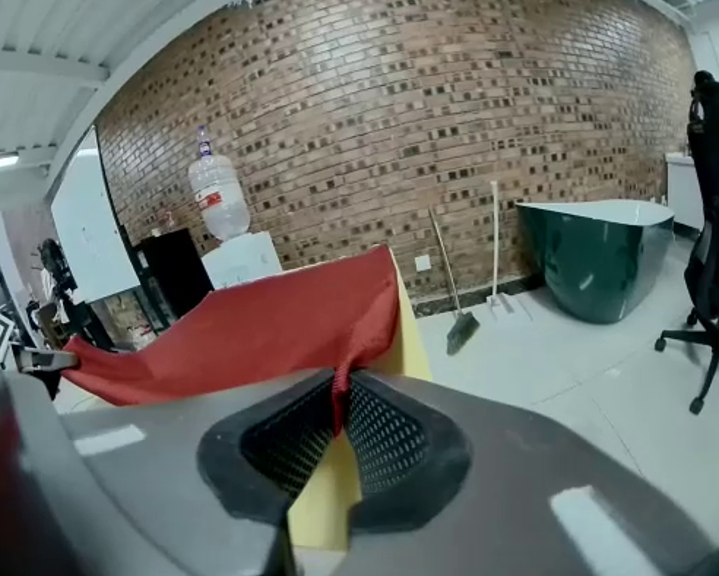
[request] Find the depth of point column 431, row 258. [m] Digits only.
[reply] 1.35
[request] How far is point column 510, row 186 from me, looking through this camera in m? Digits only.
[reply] 1.12
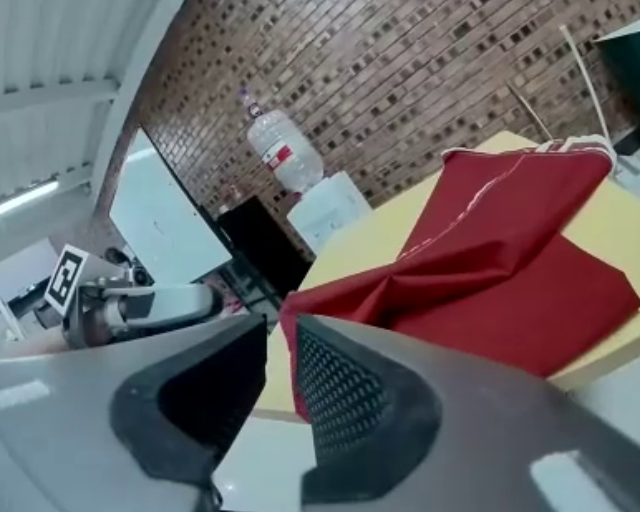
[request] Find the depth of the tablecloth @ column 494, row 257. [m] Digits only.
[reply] 0.27
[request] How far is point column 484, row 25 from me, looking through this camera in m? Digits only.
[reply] 0.77
